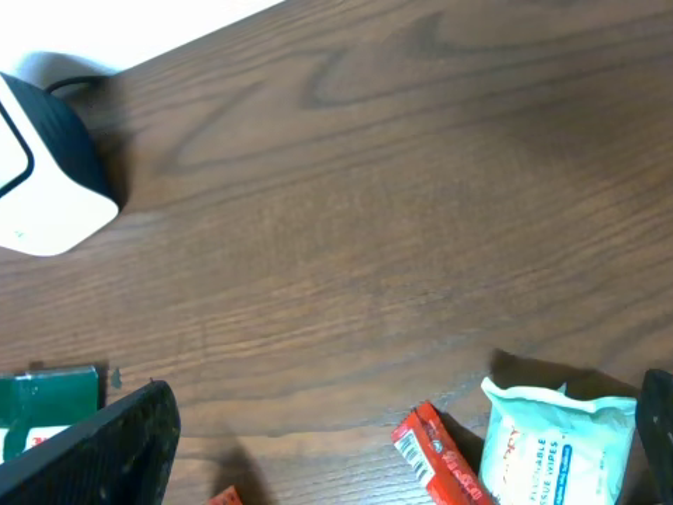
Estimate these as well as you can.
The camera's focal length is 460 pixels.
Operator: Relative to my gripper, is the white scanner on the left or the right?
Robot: left
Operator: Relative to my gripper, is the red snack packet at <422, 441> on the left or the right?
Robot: right
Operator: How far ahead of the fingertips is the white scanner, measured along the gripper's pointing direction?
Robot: about 24.1 centimeters
